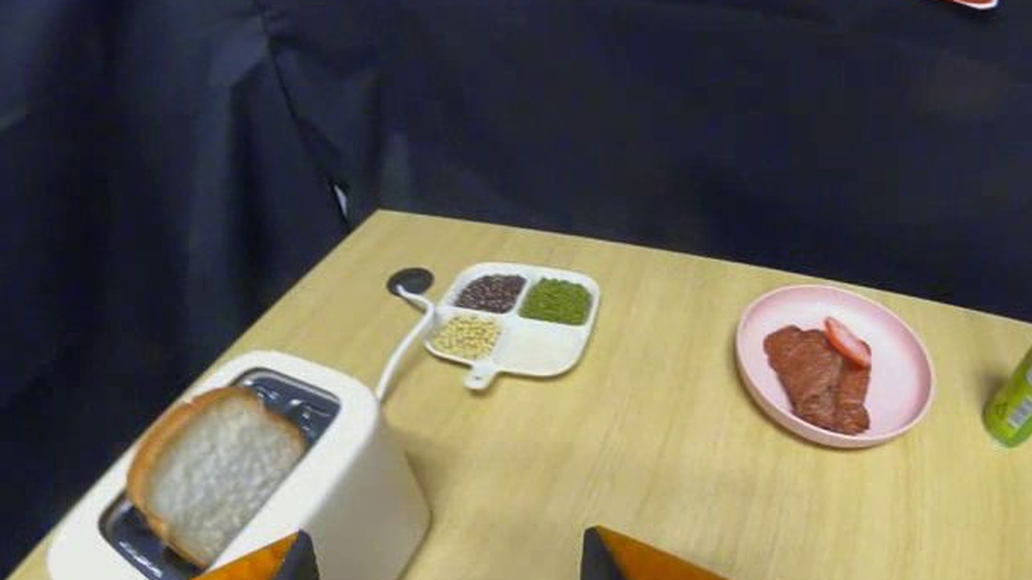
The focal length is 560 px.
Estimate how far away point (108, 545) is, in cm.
22.6
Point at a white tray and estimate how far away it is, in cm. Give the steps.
Position in the image: (544, 345)
Edge pixels: (435, 318), (587, 338)
Apparent size = sqrt((587 - 435)**2 + (338 - 318)**2) = 153 px
True size ~ 15.4 cm
Depth = focal length * true size / apparent size = 560 * 15.4 / 153 = 56.4 cm
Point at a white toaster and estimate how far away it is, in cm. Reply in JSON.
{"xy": [347, 498], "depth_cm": 26.7}
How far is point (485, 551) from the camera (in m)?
0.373
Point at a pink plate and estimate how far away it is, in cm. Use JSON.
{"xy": [795, 306], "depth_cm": 49.3}
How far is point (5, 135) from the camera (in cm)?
58.5
